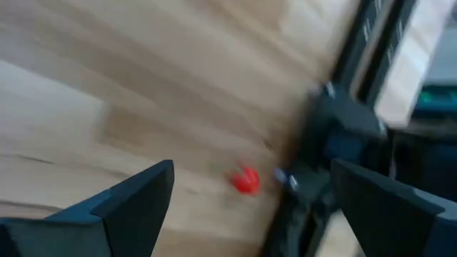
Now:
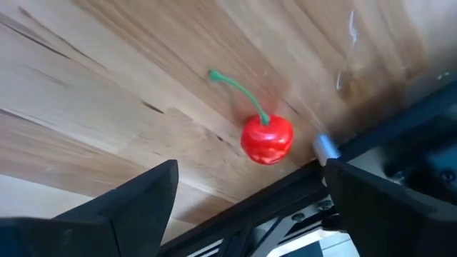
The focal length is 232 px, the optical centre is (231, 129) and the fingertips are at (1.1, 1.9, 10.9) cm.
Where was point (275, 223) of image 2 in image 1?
[285, 238]
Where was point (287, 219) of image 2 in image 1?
[290, 231]
